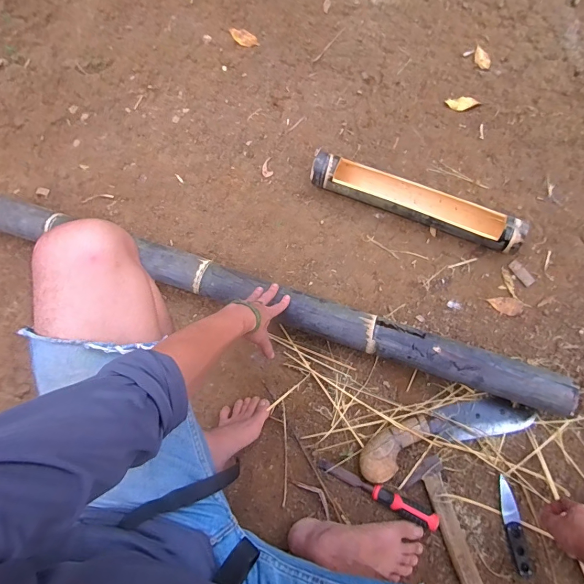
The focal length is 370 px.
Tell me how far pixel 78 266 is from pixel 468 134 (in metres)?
0.959

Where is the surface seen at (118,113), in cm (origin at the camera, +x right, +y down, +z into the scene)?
(-46.2, -48.1, 103.4)

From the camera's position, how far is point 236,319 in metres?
0.545

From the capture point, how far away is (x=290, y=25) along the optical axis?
1106 mm

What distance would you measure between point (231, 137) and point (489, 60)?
2.520 feet

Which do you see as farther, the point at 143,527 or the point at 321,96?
the point at 321,96

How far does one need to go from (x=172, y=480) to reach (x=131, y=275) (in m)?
0.267

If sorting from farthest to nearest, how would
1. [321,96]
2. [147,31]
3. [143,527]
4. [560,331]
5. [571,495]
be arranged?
[147,31] → [321,96] → [560,331] → [571,495] → [143,527]

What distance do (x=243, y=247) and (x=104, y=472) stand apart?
25.82 inches

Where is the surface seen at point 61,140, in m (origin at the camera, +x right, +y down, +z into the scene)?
(-0.605, -0.401, 1.030)

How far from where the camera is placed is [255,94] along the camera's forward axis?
104.0cm

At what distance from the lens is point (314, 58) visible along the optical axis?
106.4cm

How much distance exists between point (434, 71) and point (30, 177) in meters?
1.122

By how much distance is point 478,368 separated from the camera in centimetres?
68.1

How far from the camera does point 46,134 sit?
1.040 meters

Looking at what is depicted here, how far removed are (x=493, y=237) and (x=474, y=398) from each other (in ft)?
1.152

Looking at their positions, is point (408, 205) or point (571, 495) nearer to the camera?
point (571, 495)

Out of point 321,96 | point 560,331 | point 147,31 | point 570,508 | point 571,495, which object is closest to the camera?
point 570,508

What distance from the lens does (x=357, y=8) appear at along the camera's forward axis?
1108 millimetres

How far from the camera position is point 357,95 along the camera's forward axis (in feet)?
3.299

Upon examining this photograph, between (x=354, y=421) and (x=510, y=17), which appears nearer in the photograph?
(x=354, y=421)

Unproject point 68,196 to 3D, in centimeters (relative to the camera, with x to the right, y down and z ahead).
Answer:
(-55.9, -24.2, 98.0)

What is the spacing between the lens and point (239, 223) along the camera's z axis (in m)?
0.916
